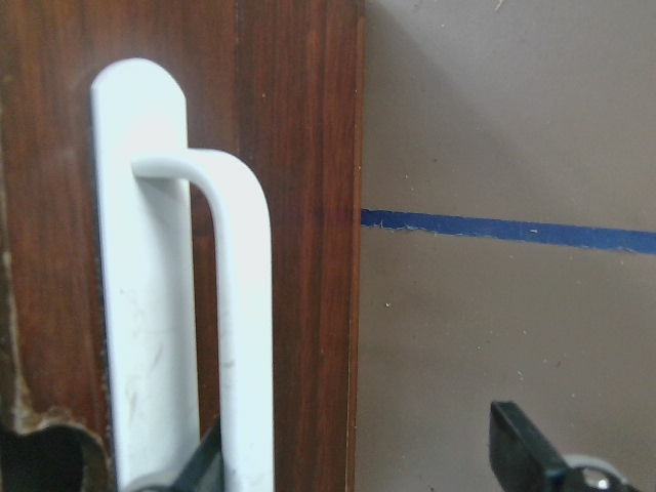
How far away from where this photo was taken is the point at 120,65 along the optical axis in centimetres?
11.6

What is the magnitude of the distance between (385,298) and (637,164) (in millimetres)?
136

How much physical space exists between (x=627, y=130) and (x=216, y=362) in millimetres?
195

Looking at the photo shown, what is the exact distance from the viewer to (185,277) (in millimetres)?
134

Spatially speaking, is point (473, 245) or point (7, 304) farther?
point (473, 245)

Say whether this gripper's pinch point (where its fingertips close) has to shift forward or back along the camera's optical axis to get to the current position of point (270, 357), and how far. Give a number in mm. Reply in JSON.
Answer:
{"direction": "back", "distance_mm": 39}

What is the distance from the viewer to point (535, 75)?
0.220m

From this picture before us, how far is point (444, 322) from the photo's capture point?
254 millimetres

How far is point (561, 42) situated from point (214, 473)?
22.1cm

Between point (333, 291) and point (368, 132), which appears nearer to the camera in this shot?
point (333, 291)

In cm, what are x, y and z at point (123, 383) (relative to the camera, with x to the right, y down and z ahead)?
(-5.2, 3.4, 12.1)

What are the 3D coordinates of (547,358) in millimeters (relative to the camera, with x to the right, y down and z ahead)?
(107, 54, 232)

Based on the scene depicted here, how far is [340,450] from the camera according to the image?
0.266 m

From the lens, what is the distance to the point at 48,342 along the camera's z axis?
0.348ft

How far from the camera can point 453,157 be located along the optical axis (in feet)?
0.793

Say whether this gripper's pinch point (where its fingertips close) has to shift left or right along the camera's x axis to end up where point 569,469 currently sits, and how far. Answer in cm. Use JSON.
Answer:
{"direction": "right", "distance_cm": 4.4}

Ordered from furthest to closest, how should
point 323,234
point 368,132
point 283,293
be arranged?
point 368,132
point 323,234
point 283,293

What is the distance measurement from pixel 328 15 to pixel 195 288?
0.458 feet

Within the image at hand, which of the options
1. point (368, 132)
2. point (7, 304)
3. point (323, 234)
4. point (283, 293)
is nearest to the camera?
point (7, 304)

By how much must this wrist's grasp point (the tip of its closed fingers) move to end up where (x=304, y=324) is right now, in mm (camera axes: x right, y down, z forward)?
(-23, -23, 56)

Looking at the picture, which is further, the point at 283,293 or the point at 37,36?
the point at 283,293

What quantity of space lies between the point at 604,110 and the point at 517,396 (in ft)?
0.466

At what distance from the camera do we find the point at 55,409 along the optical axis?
0.109 metres

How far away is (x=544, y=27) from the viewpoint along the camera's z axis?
216 mm

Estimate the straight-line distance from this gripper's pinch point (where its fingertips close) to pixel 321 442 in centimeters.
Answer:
9.4

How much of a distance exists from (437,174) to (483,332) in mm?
85

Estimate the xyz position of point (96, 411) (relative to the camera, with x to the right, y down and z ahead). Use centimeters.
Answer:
(-5.7, 4.0, 11.7)
